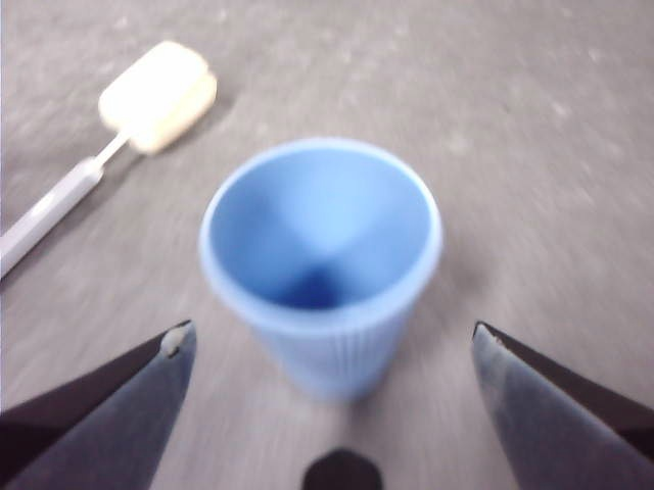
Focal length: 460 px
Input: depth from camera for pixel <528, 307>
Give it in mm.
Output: 250 mm
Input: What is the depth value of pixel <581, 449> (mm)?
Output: 72 mm
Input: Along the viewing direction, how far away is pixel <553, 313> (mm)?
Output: 247 mm
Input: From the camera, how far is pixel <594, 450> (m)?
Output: 0.069 m
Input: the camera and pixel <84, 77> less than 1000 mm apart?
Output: yes
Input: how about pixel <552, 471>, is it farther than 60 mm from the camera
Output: yes
